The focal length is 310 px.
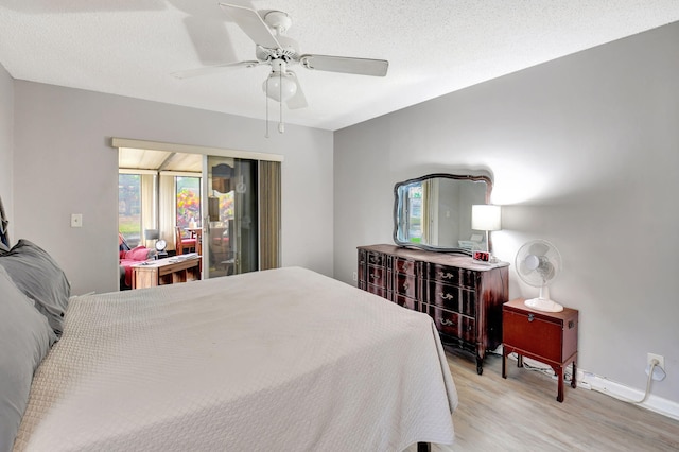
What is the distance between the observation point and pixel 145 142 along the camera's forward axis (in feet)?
10.7

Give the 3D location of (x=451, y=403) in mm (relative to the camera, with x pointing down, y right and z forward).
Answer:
(915, 576, 1618)

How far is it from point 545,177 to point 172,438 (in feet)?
9.16

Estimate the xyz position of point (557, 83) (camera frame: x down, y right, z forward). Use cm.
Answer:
(-108, 165, 237)

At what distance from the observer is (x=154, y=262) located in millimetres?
4324

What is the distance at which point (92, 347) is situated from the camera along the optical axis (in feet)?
4.11

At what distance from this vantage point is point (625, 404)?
2051 millimetres

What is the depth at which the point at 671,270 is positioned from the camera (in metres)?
1.94

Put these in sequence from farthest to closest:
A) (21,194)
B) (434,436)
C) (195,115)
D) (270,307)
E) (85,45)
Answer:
(195,115), (21,194), (85,45), (270,307), (434,436)

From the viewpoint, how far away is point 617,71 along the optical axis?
6.93 feet

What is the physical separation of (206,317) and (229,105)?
2.67m

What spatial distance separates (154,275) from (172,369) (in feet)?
11.5

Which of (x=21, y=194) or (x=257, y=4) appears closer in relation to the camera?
(x=257, y=4)

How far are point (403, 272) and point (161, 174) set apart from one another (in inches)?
244

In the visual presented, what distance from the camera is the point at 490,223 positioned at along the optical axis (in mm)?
2594

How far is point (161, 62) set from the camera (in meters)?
2.43

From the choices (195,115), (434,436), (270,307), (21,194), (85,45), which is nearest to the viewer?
(434,436)

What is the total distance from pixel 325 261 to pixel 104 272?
2616 mm

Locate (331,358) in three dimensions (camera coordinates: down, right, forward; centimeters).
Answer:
(52, -3, 123)

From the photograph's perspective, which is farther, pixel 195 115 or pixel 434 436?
pixel 195 115

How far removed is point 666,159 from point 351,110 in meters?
2.72

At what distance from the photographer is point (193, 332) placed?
1.42 meters

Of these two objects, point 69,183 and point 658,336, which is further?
point 69,183
